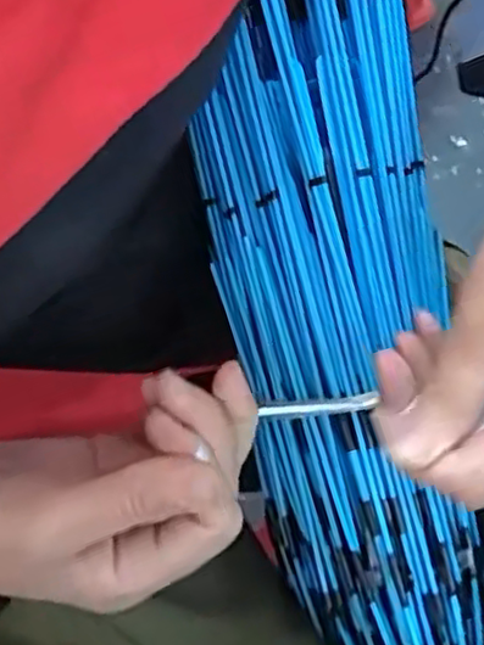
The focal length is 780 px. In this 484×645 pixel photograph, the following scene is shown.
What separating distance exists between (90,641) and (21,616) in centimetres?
3.8

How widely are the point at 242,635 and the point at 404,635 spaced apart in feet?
0.269

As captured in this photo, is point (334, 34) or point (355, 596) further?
point (355, 596)

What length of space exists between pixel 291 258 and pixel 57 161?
12.7 centimetres

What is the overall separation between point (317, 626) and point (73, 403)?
0.159 meters

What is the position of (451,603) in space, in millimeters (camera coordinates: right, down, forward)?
(85, 110, 329)

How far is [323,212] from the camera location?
32.5 centimetres

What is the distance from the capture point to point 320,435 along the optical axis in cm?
34.6

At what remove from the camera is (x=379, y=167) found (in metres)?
0.327

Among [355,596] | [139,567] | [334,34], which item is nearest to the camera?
[139,567]

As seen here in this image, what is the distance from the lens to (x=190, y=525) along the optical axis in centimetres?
28.2

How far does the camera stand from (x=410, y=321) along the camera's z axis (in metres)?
0.316

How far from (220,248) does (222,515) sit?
133 millimetres

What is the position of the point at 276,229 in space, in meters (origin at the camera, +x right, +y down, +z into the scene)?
(0.015, -0.042, 0.341)

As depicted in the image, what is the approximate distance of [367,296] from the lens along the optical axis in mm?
322

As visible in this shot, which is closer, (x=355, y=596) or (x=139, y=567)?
(x=139, y=567)

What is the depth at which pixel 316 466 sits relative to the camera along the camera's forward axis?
0.355m

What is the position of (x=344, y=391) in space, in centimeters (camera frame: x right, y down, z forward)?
(4.3, 2.7, 33.2)

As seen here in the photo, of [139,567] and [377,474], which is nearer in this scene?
[139,567]

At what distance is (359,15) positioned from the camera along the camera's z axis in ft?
1.069

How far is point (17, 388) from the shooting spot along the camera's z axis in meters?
0.385

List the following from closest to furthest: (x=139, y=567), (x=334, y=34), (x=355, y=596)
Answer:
(x=139, y=567) → (x=334, y=34) → (x=355, y=596)

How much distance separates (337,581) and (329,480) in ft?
0.151
